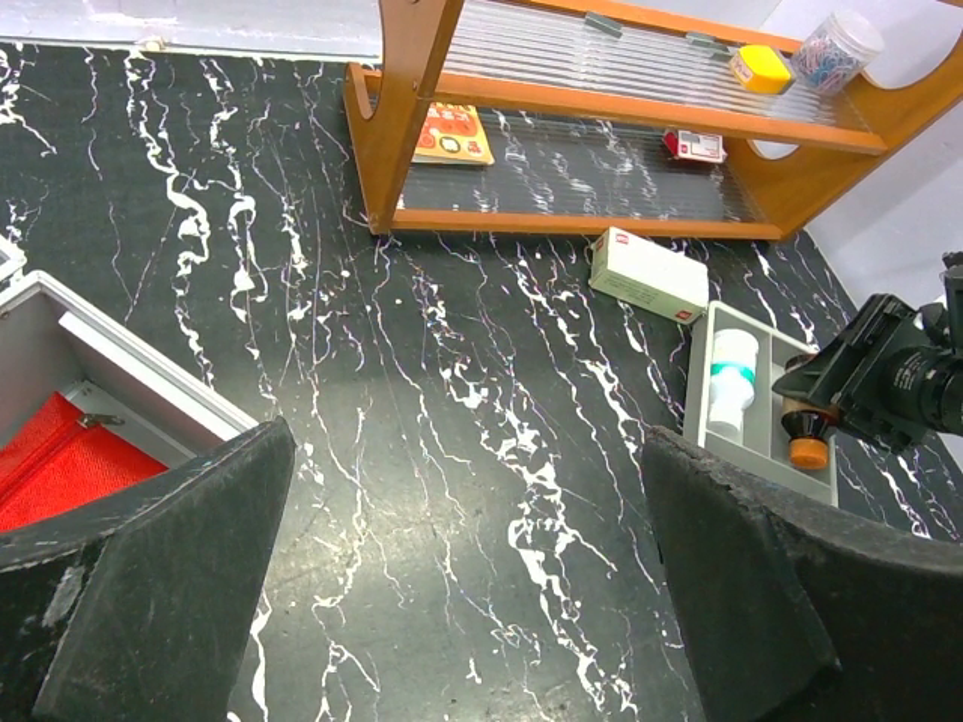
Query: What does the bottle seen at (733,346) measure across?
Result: About 38 mm.
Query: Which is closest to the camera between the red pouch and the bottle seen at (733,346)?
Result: The red pouch.
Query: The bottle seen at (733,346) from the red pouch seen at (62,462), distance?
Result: About 522 mm.
